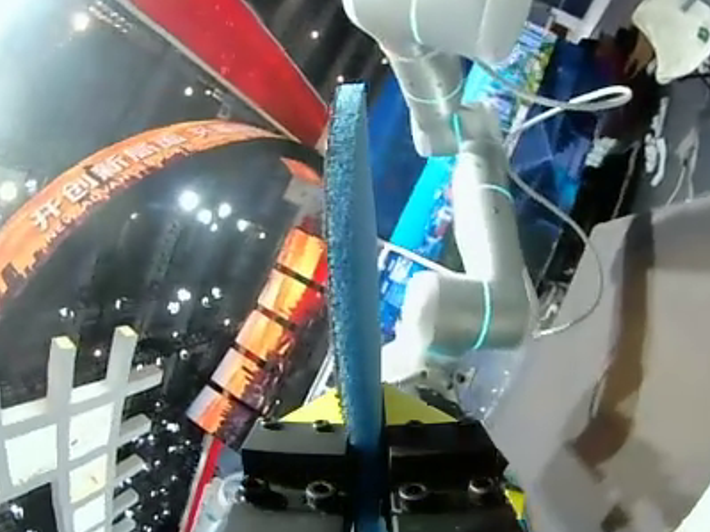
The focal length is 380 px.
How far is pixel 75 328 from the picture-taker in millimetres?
4004

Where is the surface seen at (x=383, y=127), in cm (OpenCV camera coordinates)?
(17.2, -88.0, 227.8)

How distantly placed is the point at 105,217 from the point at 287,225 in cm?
379.7

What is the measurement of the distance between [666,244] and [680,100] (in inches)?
88.34

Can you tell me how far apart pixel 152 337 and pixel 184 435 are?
258.4 centimetres

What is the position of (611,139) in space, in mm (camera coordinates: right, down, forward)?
(2386, -1172, 2791)

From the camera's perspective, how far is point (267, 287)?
7.225 m

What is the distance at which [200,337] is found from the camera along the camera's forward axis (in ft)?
21.837

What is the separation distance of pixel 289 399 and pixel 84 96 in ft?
19.759

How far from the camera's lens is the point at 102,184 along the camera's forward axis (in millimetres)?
3430

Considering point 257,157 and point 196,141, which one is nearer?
point 196,141

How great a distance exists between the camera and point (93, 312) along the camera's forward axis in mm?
4280

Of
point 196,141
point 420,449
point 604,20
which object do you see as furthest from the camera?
point 196,141

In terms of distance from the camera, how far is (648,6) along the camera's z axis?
110.8 cm

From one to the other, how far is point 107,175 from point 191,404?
5108mm

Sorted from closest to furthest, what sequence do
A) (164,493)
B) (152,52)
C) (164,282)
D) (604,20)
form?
(604,20), (152,52), (164,282), (164,493)

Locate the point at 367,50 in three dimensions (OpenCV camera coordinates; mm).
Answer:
(194, -4614, 7166)

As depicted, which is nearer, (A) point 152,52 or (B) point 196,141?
(A) point 152,52

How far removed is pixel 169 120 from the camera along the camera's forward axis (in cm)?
456.4

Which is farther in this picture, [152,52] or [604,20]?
[152,52]

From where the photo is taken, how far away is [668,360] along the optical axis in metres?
0.357

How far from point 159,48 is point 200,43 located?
22.31 inches

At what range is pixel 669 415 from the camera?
0.304m
